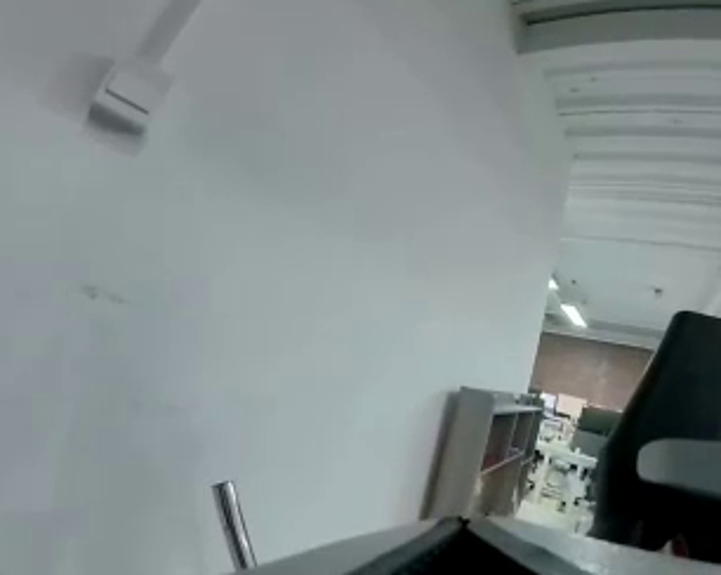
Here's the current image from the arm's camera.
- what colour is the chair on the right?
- black
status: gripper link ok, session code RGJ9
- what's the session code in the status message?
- the session code is RGJ9.
- Measure how far the point at 585,262 and the spot at 691,413 are from each other. Tell me briefly.
- The distance is about 409.3 centimetres.
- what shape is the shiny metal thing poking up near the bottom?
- a thin, straight rod
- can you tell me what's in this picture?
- it's a tilted view of an office, with a big plain wall, a small shelf unit, part of a chair and some desks in the background.
